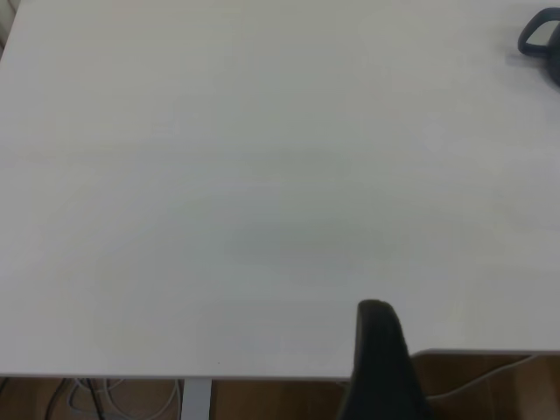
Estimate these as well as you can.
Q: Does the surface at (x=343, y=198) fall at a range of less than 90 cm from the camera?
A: Yes
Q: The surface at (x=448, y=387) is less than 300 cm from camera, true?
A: Yes
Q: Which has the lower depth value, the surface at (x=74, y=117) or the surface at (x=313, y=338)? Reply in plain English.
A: The surface at (x=313, y=338), I think.
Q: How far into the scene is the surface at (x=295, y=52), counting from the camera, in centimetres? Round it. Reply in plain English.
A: 60 cm or so.
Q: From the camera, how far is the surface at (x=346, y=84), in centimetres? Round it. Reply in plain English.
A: Depth: 58 cm.
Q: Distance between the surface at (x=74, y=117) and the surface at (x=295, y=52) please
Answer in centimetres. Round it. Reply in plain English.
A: Just about 25 cm.
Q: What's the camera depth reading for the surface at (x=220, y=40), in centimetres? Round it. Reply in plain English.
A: I'd say 61 cm.
